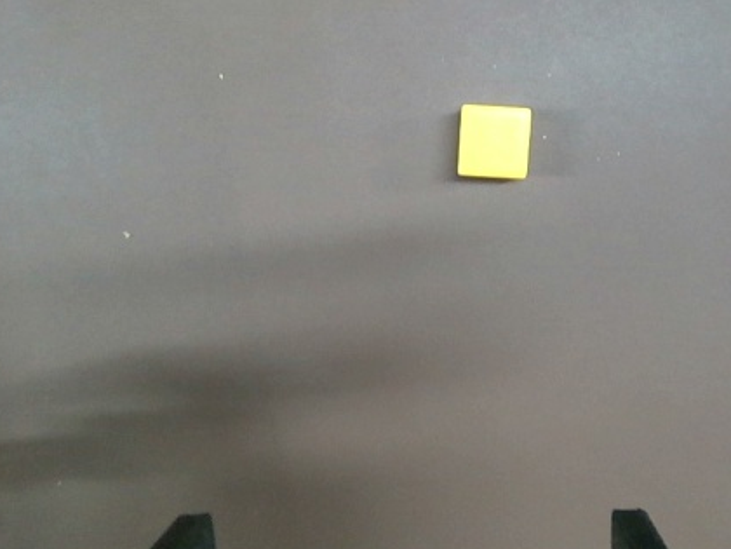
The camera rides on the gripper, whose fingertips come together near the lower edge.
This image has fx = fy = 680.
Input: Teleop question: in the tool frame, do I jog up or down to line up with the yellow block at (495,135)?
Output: up
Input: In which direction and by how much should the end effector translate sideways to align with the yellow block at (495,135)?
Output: 4.1 cm right
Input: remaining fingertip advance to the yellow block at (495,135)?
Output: 35.1 cm
